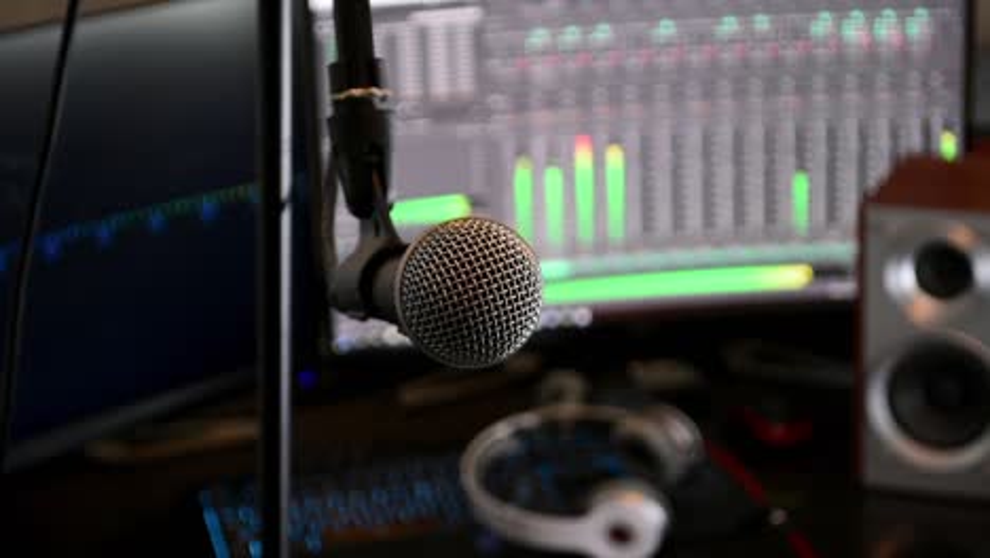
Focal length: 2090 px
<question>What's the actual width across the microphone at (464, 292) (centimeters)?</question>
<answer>roughly 6.0 centimeters</answer>
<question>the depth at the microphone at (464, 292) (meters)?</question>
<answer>It's about 0.840 meters away.</answer>
